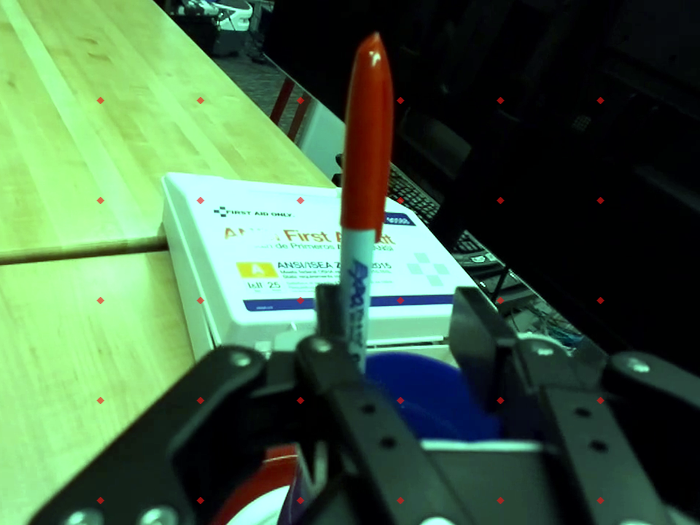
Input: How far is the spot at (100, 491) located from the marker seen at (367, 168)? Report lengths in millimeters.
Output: The direct distance between the spot at (100, 491) and the marker seen at (367, 168) works out to 102 mm.
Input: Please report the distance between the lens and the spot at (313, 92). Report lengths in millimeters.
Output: Seen from the camera, the spot at (313, 92) lies at a depth of 1313 mm.
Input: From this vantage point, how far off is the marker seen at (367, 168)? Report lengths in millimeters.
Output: From the viewpoint of this photo, the marker seen at (367, 168) is 149 mm away.
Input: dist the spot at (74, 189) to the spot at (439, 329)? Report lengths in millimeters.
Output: The vector from the spot at (74, 189) to the spot at (439, 329) has a length of 338 mm.
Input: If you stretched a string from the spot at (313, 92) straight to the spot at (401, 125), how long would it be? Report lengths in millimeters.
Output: The distance from the spot at (313, 92) to the spot at (401, 125) is 332 mm.
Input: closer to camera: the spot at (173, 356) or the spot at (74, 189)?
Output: Between the spot at (173, 356) and the spot at (74, 189), the one that comes first in depth is the spot at (173, 356).
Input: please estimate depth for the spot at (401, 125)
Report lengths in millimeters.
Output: Looking through the camera, the spot at (401, 125) is about 1084 mm away.
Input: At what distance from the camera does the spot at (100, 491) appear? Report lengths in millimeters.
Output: Looking through the camera, the spot at (100, 491) is about 79 mm away.
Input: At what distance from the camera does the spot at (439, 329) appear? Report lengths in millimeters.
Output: The picture puts the spot at (439, 329) at a depth of 395 mm.
